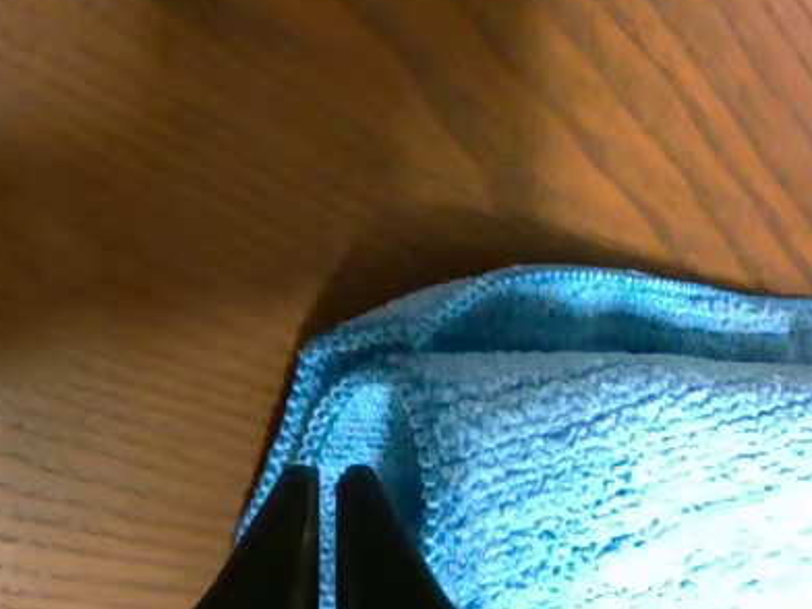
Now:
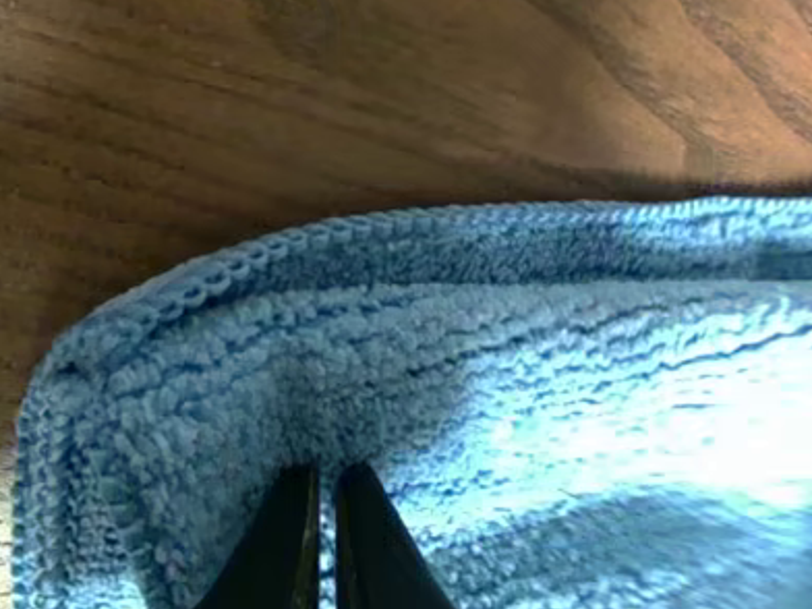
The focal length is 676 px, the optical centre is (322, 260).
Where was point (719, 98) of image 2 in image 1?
[710, 254]
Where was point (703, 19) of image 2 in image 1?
[704, 206]
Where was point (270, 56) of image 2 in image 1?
[487, 205]
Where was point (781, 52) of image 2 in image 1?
[746, 230]
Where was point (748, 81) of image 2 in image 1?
[727, 246]
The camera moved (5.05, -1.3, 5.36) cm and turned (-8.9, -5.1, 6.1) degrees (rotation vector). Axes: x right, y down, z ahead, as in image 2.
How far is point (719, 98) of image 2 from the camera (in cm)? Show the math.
In image 1: (710, 254)
Lens distortion: small
With the camera's turn undone = (710, 254) rotated by (8.9, 5.1, -6.1) degrees = (794, 96)
Parallax in x = 794 - 719 = 75 px
Pixels from centre = 794 - 322 = 472 px
Depth = (focal length * move right - pixels from centre * move ahead) / parallax = (676 * 5.05 - 472 * 5.36) / 75 = (3413.8 - 2529.92) / 75 = 883.88 / 75 = 11.8 cm
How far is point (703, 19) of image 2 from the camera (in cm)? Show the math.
In image 1: (704, 206)
Lens distortion: small
With the camera's turn undone = (704, 206) rotated by (8.9, 5.1, -6.1) degrees = (787, 44)
Parallax in x = 787 - 703 = 84 px
Pixels from centre = 787 - 322 = 465 px
Depth = (focal length * move right - pixels from centre * move ahead) / parallax = (676 * 5.05 - 465 * 5.36) / 84 = (3413.8 - 2492.4) / 84 = 921.4 / 84 = 11.0 cm
